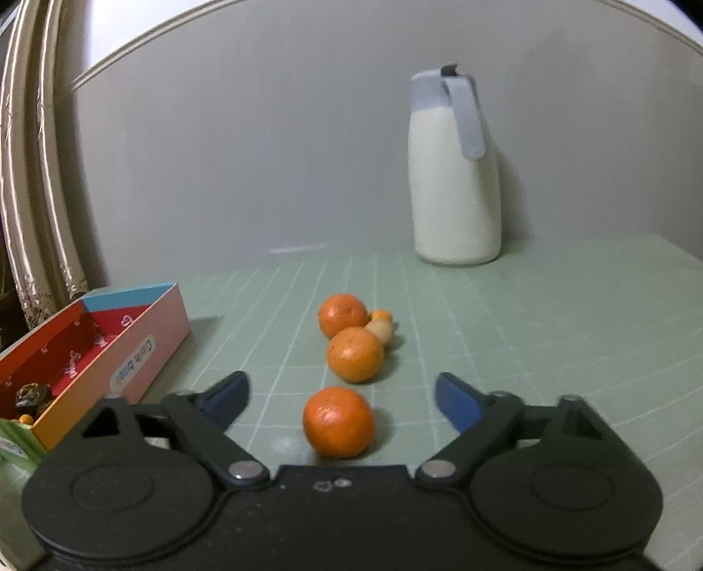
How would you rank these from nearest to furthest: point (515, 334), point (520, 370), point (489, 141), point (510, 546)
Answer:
point (510, 546), point (520, 370), point (515, 334), point (489, 141)

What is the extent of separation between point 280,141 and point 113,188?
435 mm

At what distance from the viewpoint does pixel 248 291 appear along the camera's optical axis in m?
0.46

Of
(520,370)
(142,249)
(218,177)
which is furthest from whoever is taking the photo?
(142,249)

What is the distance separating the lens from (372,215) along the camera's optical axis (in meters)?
0.55

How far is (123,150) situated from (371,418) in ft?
2.48

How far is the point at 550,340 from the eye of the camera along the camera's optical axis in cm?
24.1

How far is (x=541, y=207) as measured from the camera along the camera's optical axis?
49.8 centimetres

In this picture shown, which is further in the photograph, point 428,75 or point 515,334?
point 428,75

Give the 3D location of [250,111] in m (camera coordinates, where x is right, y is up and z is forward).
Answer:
(-0.166, 0.340, 0.507)

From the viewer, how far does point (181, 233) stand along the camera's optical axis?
61.5 cm

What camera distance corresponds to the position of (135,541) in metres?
0.03

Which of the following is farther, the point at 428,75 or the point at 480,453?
the point at 428,75

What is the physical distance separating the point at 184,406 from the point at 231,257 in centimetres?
57.1

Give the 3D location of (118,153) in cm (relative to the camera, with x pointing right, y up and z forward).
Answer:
(-51.2, 33.3, 56.4)

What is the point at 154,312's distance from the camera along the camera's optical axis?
27.8cm

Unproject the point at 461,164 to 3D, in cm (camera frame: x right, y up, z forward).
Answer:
(14.9, 17.0, 36.9)

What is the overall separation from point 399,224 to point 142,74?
0.65m

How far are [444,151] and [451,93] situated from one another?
8.0 centimetres

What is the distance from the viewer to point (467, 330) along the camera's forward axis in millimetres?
282

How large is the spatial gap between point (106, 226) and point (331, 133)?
58.4 centimetres

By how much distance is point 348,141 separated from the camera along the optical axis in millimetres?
508

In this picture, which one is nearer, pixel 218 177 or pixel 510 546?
pixel 510 546
